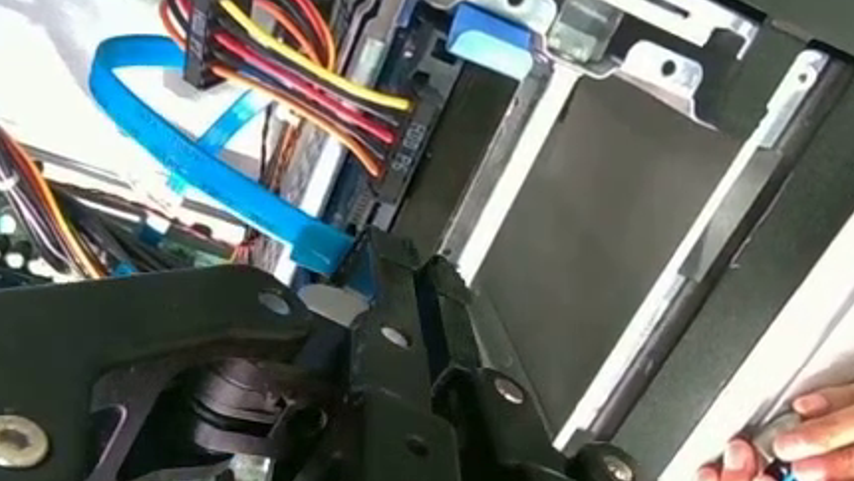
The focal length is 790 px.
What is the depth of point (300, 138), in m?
0.243
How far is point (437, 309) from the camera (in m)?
0.141
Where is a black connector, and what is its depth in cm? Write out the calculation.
Location: (408, 148)
Edges: (382, 201), (435, 92)
Size in pixels = sqrt((435 - 382)^2 + (201 - 92)^2) = 121 px
Actual size: about 2.4 cm
Depth = focal length * actual size / size in pixels = 790 * 2.4 / 121 = 15.7 cm
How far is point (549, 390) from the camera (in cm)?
25.1
